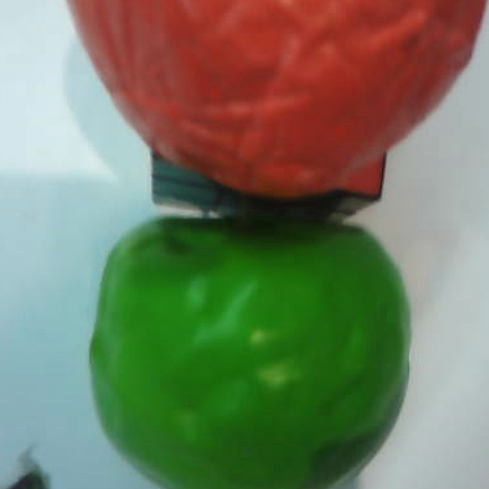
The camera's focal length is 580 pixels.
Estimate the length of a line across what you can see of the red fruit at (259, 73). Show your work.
True size ≈ 5.8 cm
Endpoints: (99, 73), (458, 73)
Apparent size = 458 - 99 = 359 px
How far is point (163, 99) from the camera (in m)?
0.09
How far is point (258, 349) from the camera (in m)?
0.11
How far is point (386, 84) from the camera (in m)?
0.08
